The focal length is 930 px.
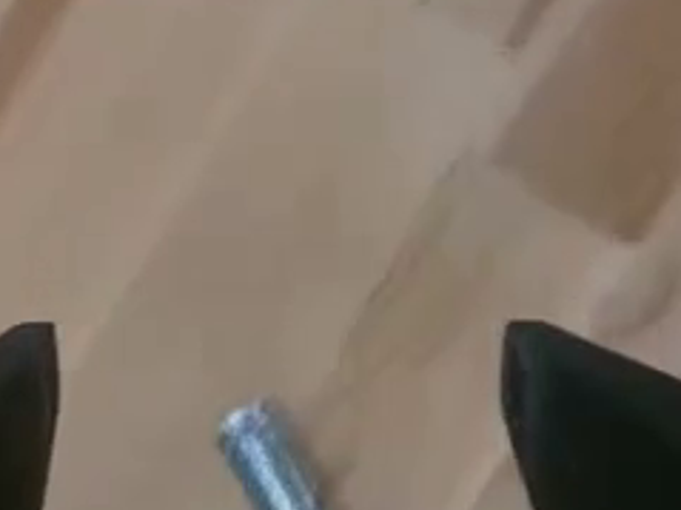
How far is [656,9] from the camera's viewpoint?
0.205 meters

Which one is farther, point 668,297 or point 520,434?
point 668,297

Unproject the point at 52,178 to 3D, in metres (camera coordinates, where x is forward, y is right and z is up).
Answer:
(0.195, -0.063, 0.017)

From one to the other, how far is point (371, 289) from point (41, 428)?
0.380ft

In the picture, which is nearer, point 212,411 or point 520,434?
point 520,434

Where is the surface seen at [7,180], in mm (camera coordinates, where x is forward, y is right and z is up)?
(194, -73, 16)

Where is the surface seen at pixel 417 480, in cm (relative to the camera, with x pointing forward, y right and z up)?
(20.9, 1.6, -4.9)

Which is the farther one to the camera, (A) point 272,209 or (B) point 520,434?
(A) point 272,209

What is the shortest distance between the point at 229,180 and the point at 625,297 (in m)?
0.089

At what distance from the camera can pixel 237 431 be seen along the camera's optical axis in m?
0.199

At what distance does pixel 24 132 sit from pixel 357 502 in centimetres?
10.9

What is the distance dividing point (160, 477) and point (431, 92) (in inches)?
4.05

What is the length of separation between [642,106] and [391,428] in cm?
8.8

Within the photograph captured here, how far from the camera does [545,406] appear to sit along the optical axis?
0.100 meters

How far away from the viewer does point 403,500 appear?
20.9cm

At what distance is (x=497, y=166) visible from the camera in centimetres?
20.4

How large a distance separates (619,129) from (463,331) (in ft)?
0.179

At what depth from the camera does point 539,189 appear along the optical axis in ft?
0.674

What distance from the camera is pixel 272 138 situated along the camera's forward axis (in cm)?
19.9

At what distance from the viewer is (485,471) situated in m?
0.210

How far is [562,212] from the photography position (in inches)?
8.13
